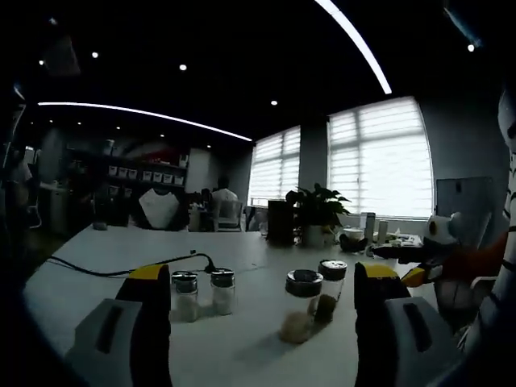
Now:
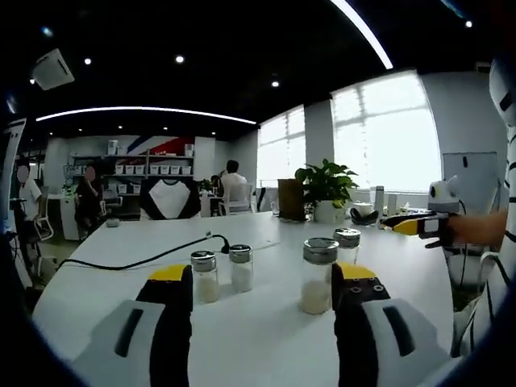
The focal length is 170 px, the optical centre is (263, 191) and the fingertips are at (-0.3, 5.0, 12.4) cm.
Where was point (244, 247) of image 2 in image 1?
[227, 271]
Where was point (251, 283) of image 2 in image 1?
[232, 307]
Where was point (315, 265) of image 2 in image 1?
[298, 297]
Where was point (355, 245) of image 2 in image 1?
[341, 278]
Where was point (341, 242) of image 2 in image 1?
[326, 274]
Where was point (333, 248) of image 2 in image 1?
[317, 282]
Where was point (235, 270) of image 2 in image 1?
[216, 293]
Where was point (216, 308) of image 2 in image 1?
[195, 328]
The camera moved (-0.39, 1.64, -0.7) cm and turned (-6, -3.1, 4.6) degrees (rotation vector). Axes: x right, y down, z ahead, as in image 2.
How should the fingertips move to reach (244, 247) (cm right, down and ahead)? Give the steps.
Same point in image 1: (227, 271)
Lens distortion: small
Without the rotation = (227, 271) rotated by (6, 3.1, -4.6) degrees = (243, 252)
Disparity in y = 252 − 247 = 5 px, too small to triangulate
Estimated depth ≈ 30.8 cm
Right of the camera ≈ -3.5 cm
Down from the camera ≈ 10.7 cm
From the fingertips = (right, down, depth) − fingertips = (-3.5, 10.7, 30.8) − (-0.3, 5.0, 12.4) = (-3.2, 5.7, 18.4) cm
Between the fingers? no
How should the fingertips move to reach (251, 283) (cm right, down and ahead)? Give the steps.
Same point in image 1: (232, 307)
Lens distortion: too large to triangulate
Estimated depth ≈ 29.4 cm
Right of the camera ≈ -2.3 cm
Down from the camera ≈ 17.9 cm
From the fingertips = (right, down, depth) − fingertips = (-2.3, 17.9, 29.4) − (-0.3, 5.0, 12.4) = (-2.0, 12.9, 17.0) cm
Between the fingers? no
